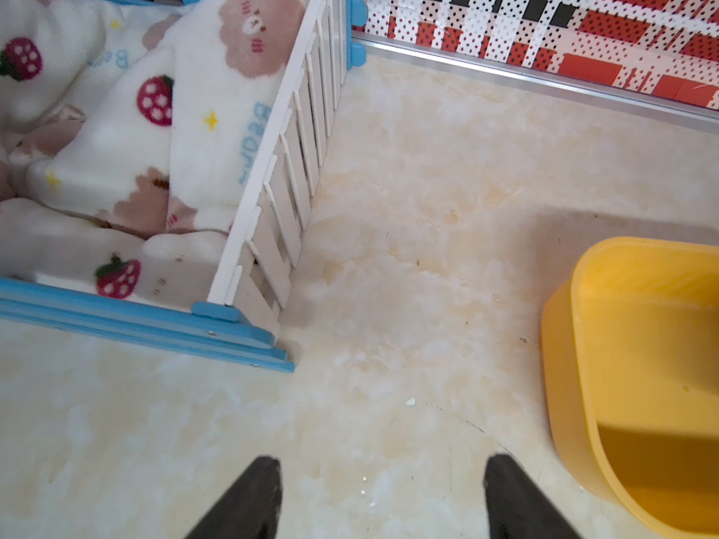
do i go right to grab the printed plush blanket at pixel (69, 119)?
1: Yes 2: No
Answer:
2
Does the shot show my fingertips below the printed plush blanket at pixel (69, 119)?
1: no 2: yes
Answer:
2
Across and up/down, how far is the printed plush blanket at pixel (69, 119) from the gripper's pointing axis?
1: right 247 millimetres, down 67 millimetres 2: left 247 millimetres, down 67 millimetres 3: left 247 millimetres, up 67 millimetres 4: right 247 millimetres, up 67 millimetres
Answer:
3
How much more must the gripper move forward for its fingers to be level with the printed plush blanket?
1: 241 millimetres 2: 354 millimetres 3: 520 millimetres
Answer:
1
